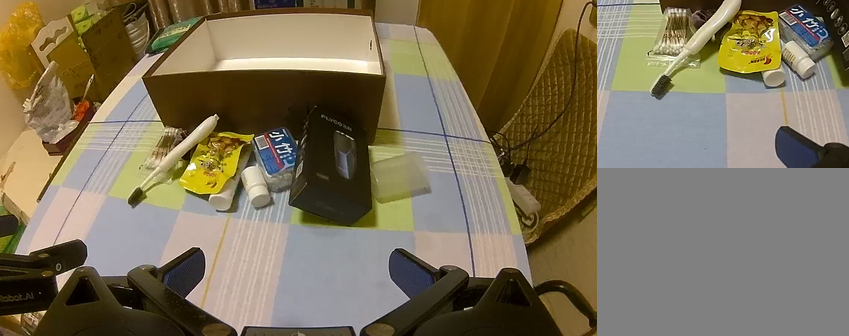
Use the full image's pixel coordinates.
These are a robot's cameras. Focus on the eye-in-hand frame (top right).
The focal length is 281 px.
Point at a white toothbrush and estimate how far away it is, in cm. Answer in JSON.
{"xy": [702, 36], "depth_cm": 35.4}
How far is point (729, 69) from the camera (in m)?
0.34
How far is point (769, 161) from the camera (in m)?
0.28
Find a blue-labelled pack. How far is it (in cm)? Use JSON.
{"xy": [806, 31], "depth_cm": 35.4}
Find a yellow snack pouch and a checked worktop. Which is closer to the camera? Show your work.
Yellow snack pouch: at (750, 42), depth ≈ 34.8 cm
Checked worktop: at (649, 159), depth ≈ 29.4 cm
Compare the depths: 29.4 < 34.8
Answer: checked worktop
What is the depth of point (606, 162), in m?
0.29
